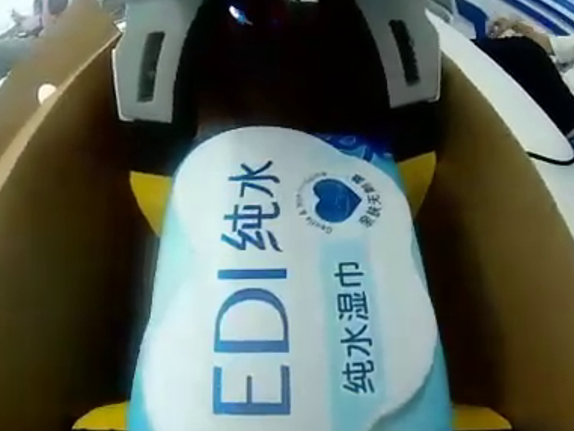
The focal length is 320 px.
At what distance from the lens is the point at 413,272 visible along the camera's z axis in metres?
0.083

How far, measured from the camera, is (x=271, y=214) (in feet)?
0.302

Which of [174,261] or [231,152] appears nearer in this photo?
[174,261]

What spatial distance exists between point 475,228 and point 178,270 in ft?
0.325

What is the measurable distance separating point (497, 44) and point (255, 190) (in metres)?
0.939

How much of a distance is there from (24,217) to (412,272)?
11.5cm

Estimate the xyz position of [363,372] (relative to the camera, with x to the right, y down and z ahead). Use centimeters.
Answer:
(1.8, 3.6, 6.6)

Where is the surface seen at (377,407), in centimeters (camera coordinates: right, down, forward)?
(2.1, 4.3, 6.1)

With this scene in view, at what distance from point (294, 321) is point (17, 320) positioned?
0.078m

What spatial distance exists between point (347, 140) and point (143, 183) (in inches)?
3.17

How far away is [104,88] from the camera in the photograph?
0.117 m

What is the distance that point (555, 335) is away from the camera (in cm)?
5.8

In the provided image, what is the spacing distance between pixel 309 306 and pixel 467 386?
0.246 ft

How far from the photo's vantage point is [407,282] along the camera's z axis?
0.081m

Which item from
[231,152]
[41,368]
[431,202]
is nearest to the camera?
[41,368]

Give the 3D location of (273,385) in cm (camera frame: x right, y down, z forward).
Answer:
(-0.3, 3.8, 6.4)

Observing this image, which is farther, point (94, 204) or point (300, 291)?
point (94, 204)

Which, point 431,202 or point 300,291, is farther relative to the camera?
point 431,202

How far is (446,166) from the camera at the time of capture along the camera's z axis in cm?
11.8

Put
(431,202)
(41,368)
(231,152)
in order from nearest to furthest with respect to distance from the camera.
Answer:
(41,368)
(231,152)
(431,202)

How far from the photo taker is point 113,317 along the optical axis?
0.354ft

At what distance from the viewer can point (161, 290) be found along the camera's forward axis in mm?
81

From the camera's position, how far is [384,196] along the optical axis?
98 millimetres
